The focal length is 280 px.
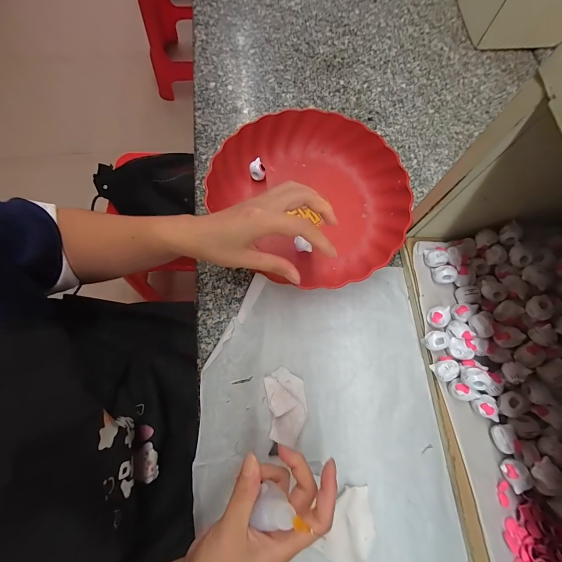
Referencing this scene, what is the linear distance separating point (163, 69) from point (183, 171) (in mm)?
1194

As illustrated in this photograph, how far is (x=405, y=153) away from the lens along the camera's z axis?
426 millimetres

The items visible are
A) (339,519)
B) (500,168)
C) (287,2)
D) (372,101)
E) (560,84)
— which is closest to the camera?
(560,84)

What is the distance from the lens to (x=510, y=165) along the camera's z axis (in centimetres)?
23.0

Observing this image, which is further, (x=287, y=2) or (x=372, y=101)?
(x=287, y=2)

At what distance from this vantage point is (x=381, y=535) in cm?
27.4

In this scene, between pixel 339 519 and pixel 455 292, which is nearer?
pixel 339 519

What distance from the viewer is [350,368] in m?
0.322

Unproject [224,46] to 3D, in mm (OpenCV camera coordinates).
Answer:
(-98, -405, 489)

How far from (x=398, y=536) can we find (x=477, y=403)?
15.1 cm

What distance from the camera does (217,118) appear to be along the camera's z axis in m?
0.435

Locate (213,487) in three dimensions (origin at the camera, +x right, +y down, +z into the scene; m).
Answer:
(-0.068, 0.207, 0.283)

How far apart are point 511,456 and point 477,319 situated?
137 mm

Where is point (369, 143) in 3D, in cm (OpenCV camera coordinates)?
(11.8, -18.4, 37.9)

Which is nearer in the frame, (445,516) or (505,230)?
(445,516)

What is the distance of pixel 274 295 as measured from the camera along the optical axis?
1.132ft

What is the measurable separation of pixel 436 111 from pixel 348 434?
1.632 ft

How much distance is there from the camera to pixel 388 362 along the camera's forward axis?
32.4cm

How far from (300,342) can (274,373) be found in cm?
4.6

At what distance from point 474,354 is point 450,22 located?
0.621 meters

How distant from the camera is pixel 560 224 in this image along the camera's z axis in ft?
1.120

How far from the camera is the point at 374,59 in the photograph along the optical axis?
0.491 m

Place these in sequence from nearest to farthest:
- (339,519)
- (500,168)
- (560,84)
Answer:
(560,84) < (500,168) < (339,519)
